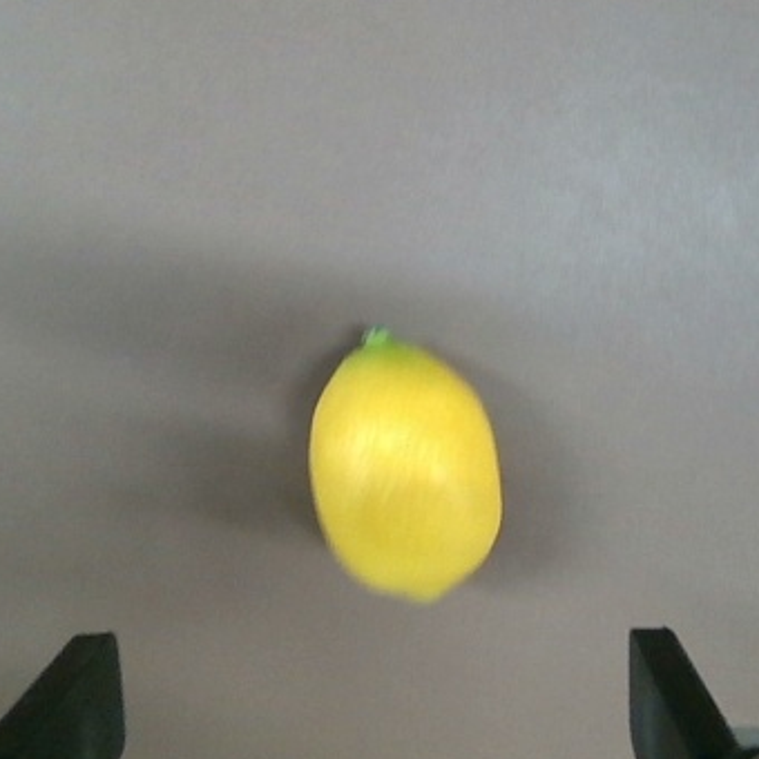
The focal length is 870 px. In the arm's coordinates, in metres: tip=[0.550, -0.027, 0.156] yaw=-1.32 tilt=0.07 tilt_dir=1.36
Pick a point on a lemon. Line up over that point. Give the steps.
Lemon: at (407, 485)
Going straight down, the gripper lands at: (415, 492)
Error right in the image ≈ -0.002 m
Error up in the image ≈ 0.003 m
Image right, in the arm's axes = (cos(yaw), sin(yaw)) = (cos(-1.32), sin(-1.32)) = (0.248, -0.969)
Image up, in the arm's axes = (-sin(yaw), cos(yaw)) = (0.969, 0.248)
Move = error right * image right + error up * image up = -0.002 * (0.248, -0.969) + 0.003 * (0.969, 0.248) = (0.002, 0.003) m
Target = tip + move = (0.550, -0.027) + (0.002, 0.003) = (0.552, -0.024) m
Length of the move = sqrt(0.002^2 + 0.003^2) = 0.004 m
Already lined up (within 0.02 m)? 0.004 < 0.02, so yes
